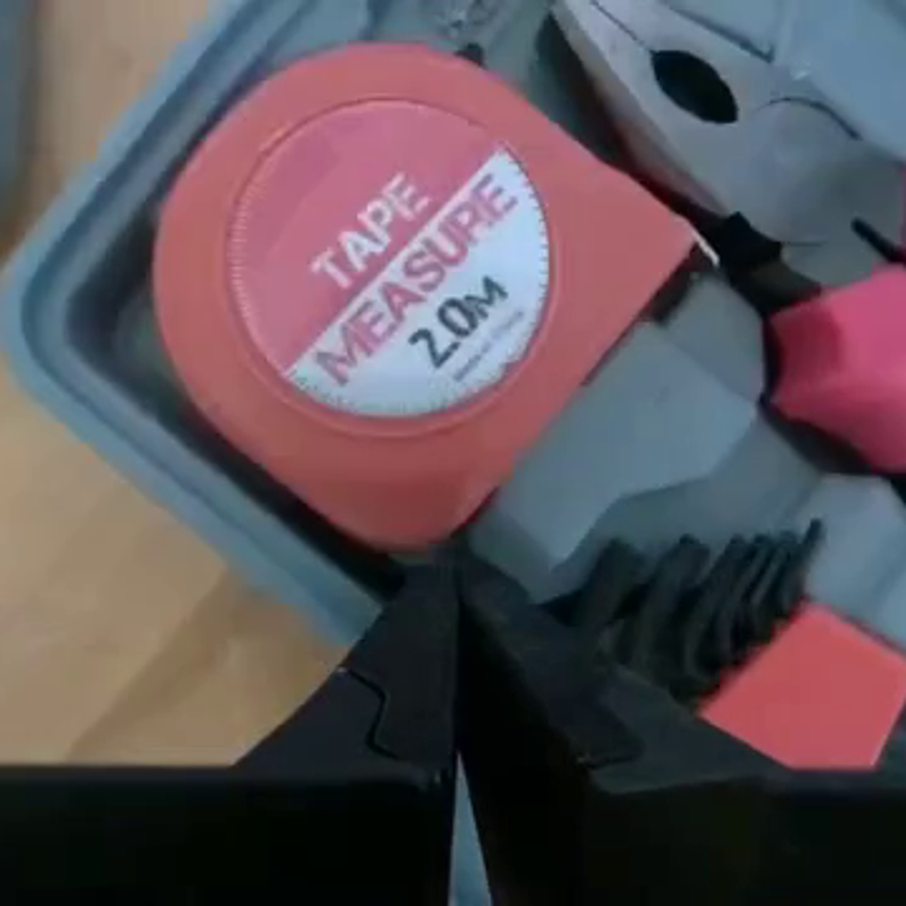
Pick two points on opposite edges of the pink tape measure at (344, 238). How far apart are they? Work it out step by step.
Physical size ~ 5.5 cm
Edges: (214, 130), (555, 412)
Size in pixels = sqrt((555 - 214)**2 + (412 - 130)**2) = 442 px
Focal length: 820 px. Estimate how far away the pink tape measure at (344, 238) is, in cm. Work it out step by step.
Distance from the camera = focal length * physical size / size in pixels = 820 * 5.5 / 442 = 10.2 cm
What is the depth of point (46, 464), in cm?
12.6
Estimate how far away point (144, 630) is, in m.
0.127
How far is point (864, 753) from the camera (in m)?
0.101
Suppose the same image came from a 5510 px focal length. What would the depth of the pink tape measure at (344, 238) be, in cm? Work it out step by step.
Distance from the camera = focal length * physical size / size in pixels = 5510 * 5.5 / 442 = 68.6 cm
